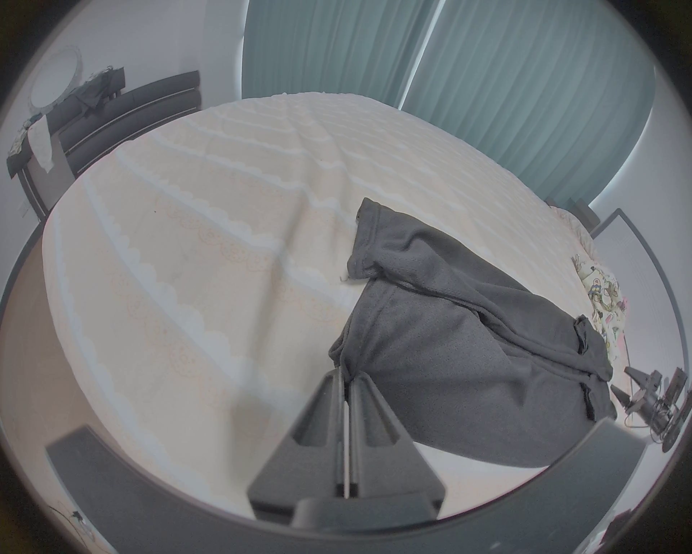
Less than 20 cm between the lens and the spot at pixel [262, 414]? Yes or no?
Yes
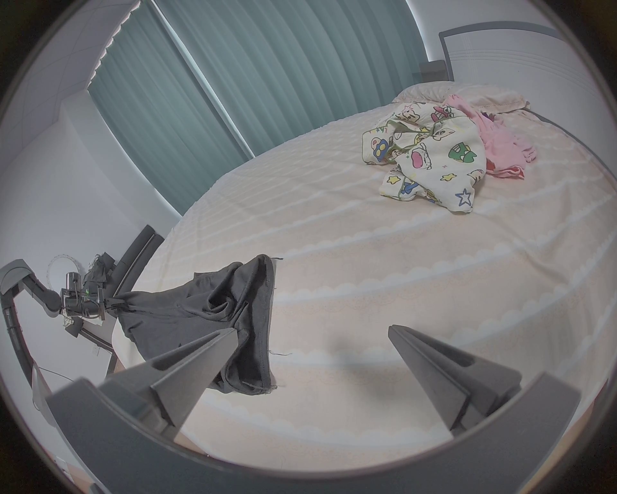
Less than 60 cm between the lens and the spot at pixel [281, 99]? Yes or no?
No
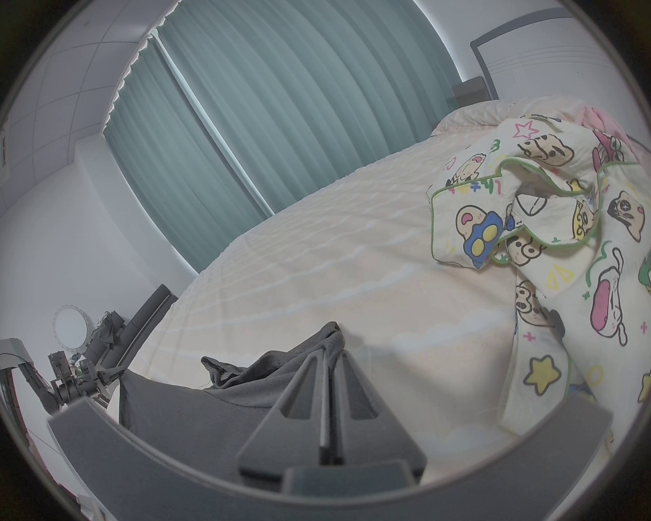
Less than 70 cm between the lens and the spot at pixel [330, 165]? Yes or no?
No
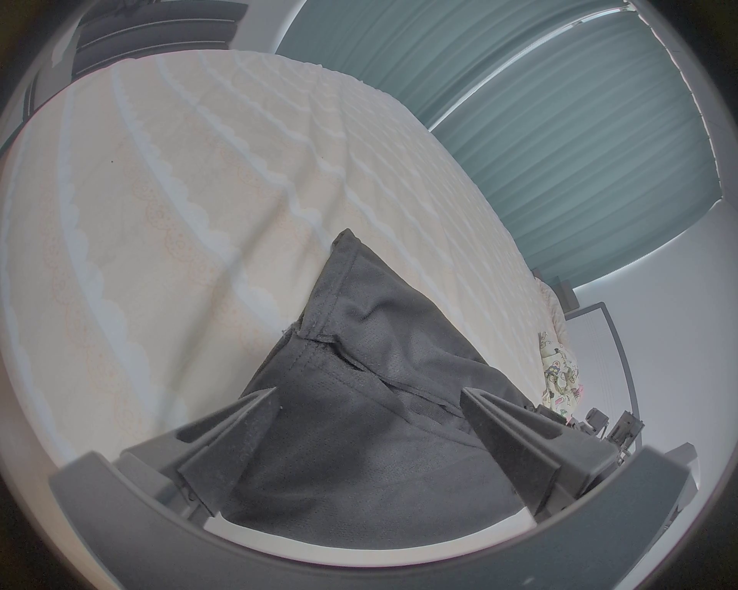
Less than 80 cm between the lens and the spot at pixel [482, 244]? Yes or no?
Yes
